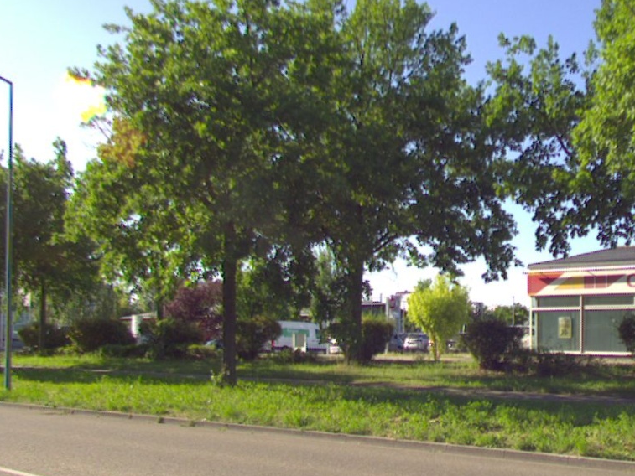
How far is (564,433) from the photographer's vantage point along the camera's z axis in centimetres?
1144

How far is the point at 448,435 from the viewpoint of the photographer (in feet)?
40.6

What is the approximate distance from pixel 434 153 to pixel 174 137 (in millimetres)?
10422

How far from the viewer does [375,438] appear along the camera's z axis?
13.1m

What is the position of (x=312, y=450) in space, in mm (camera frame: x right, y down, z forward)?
(-68, 3044, 12244)

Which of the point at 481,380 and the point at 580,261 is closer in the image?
the point at 481,380

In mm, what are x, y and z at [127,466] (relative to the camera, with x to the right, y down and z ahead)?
(-2343, 2792, 10703)

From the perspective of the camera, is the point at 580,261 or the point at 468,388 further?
the point at 580,261

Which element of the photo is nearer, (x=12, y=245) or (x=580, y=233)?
(x=580, y=233)

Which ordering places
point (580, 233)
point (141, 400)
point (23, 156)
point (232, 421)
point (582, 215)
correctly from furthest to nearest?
1. point (23, 156)
2. point (582, 215)
3. point (580, 233)
4. point (141, 400)
5. point (232, 421)

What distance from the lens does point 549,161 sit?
22506 millimetres

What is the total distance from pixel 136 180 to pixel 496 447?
9.10 m

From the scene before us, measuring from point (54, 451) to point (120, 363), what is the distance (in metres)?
29.6

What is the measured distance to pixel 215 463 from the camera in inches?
432

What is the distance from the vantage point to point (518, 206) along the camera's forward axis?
23123 millimetres

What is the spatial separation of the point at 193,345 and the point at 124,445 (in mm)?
26982

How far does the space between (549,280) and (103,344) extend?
76.0 feet

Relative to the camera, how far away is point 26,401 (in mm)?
21656

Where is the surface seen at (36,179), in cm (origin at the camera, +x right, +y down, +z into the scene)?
(-891, -174, 2888)

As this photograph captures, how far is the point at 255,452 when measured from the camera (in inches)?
483

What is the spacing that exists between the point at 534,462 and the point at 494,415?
117 inches

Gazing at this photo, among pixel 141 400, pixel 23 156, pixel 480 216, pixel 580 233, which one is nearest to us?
pixel 141 400

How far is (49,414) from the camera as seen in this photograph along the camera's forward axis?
19689 mm
